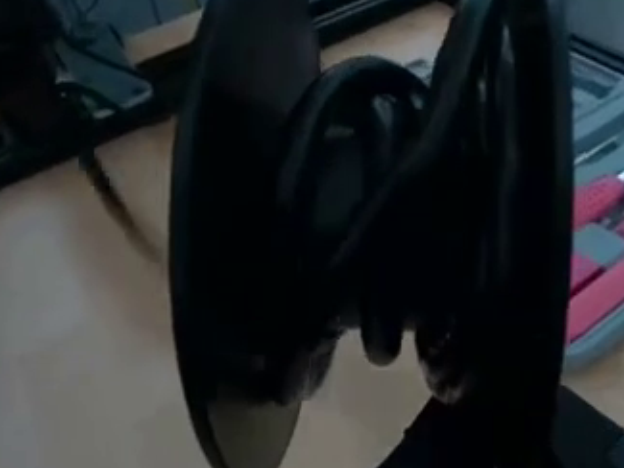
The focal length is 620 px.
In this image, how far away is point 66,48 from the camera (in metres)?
0.581

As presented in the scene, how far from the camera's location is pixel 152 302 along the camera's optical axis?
15.83 inches

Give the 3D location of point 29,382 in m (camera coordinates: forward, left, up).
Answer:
(0.381, 0.155, -0.084)

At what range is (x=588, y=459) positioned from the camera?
61mm

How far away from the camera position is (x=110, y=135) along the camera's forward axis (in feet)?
1.826

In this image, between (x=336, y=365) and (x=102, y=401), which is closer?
(x=336, y=365)

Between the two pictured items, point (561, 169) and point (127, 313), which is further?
point (127, 313)

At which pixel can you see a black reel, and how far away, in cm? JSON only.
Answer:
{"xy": [233, 213], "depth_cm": 9.1}

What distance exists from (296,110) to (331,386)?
9.33 inches

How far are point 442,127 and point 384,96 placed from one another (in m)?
0.018

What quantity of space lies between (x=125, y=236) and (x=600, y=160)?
319mm

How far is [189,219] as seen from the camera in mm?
83

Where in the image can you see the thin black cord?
(365,175)

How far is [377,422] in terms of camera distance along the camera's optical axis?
29.7cm

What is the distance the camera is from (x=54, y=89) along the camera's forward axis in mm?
529

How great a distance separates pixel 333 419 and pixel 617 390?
139 millimetres

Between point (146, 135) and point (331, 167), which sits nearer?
point (331, 167)

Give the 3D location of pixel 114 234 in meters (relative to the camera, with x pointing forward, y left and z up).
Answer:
(0.462, 0.131, -0.002)

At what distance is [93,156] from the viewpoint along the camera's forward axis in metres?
0.545
